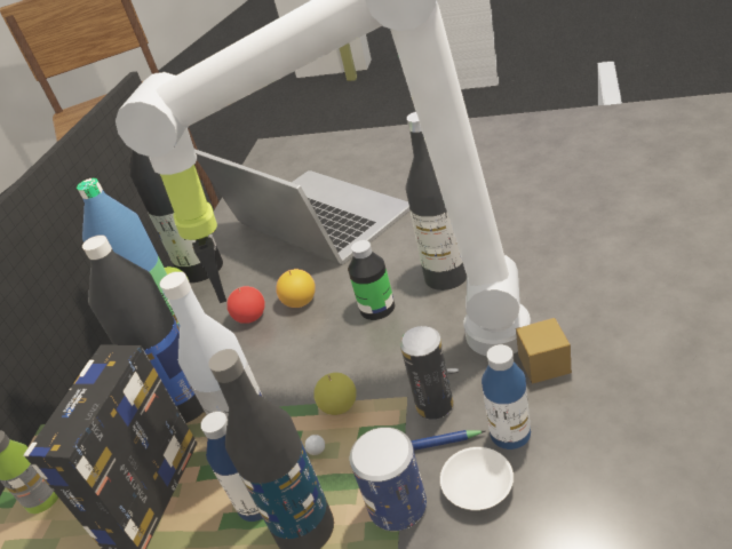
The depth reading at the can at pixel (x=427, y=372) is 0.90 m.
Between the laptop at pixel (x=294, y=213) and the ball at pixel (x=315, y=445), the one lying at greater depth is the laptop.
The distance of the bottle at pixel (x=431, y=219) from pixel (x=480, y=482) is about 0.41 m.
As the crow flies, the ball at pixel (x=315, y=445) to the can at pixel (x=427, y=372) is 0.18 m.
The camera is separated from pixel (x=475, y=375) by 1.01 m.
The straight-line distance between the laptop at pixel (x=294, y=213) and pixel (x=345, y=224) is 0.16 m.
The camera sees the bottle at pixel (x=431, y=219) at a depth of 1.08 m.
